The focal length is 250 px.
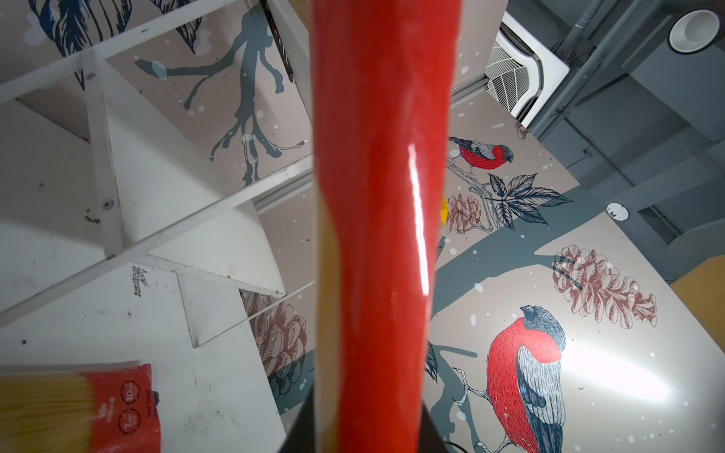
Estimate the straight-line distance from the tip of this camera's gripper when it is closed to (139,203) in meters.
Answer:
0.202

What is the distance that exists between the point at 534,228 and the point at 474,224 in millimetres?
152

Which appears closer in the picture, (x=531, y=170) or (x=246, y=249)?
(x=246, y=249)

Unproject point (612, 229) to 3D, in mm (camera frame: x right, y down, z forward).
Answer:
(653, 21, 661)

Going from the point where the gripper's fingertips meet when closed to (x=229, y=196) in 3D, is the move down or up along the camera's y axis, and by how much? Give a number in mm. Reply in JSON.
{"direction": "up", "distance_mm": 66}

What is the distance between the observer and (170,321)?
0.388 metres

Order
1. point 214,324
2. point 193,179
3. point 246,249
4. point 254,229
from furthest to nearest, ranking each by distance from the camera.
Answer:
point 214,324, point 254,229, point 246,249, point 193,179

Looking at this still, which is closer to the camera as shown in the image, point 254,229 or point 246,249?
point 246,249

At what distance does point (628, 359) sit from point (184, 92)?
107.1 cm

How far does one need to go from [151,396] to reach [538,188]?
886 millimetres

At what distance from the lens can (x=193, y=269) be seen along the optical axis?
221 millimetres

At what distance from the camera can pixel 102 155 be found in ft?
0.609

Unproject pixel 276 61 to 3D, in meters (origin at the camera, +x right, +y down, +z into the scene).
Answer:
(-0.165, -0.291, 0.497)

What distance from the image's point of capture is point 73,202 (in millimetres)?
329

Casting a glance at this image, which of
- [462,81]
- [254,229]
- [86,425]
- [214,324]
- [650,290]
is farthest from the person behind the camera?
[462,81]

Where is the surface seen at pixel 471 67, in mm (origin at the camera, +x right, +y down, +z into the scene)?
(346, -449, 795)

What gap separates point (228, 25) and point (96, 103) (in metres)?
0.295

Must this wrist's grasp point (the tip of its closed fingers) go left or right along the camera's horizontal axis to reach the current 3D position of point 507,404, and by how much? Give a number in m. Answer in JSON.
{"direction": "right", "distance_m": 0.332}

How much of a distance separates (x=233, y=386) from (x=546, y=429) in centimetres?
66.1

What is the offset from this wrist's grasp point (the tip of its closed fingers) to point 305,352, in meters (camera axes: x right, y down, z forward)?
(-0.142, 0.263, 0.560)

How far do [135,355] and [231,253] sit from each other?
0.172m

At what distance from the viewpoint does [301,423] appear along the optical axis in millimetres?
65

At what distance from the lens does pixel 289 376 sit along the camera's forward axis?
0.641 meters

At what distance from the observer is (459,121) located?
814mm

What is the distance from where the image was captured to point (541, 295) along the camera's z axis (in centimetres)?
63.4

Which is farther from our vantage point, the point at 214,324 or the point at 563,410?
the point at 563,410

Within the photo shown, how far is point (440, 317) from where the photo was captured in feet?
2.106
